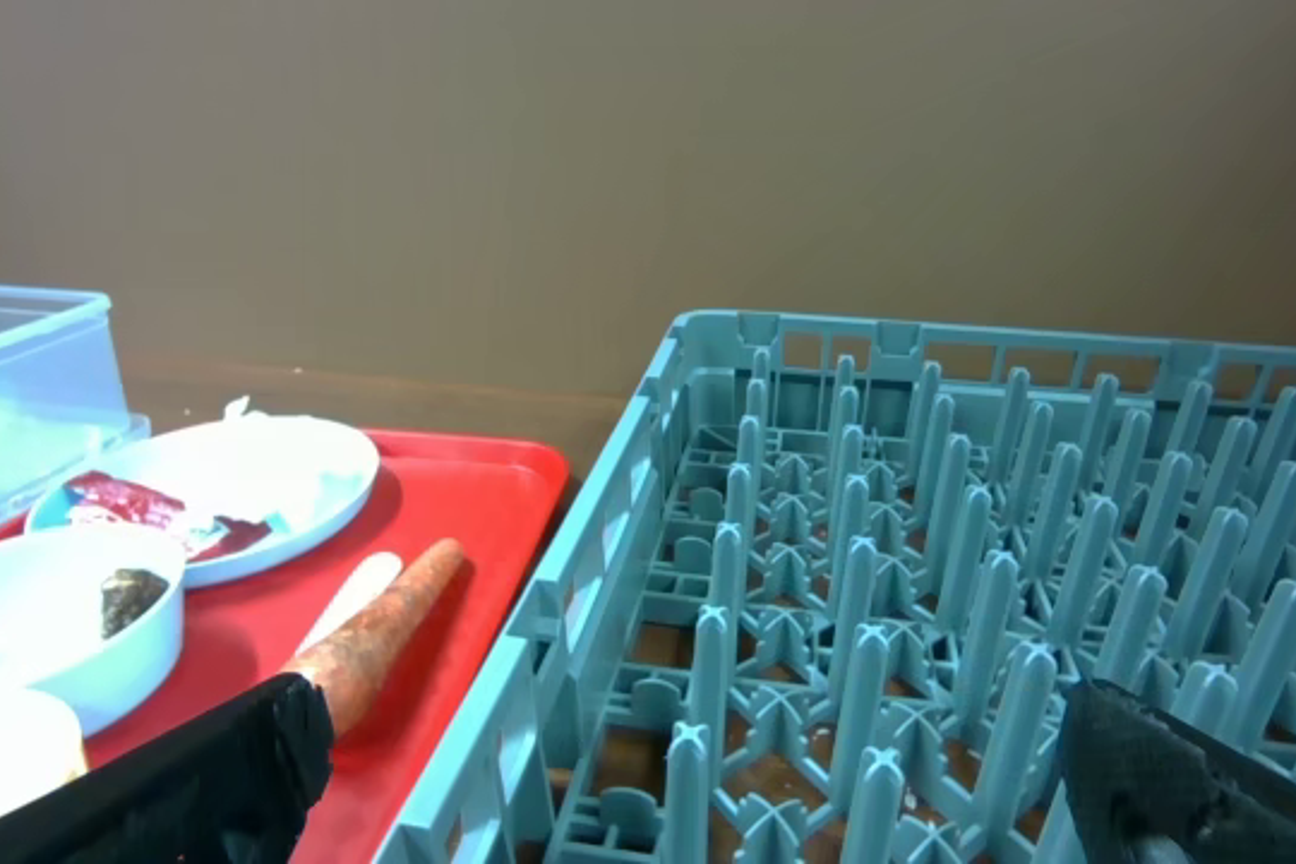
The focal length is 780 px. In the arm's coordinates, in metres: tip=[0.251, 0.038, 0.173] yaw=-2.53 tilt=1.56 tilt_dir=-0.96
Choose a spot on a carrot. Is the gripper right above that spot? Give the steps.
Carrot: at (375, 630)
Going straight down, the gripper lands: below the image
Gap right in the image ≈ -0.133 m
Gap up in the image ≈ 0.198 m
Image right, in the arm's axes = (cos(yaw), sin(yaw)) = (cos(-2.53), sin(-2.53)) = (-0.819, -0.574)
Image up, in the arm's axes = (-sin(yaw), cos(yaw)) = (0.574, -0.819)
Move = gap right × image right + gap up × image up = -0.133 × (-0.819, -0.574) + 0.198 × (0.574, -0.819) = (0.223, -0.086) m
Goal = tip + move = (0.251, 0.038) + (0.223, -0.086) = (0.474, -0.048) m
Distance to move = √(0.223² + (-0.086)²) = 0.239 m
Lined up (within 0.02 m)? 0.239 ≥ 0.02, so no
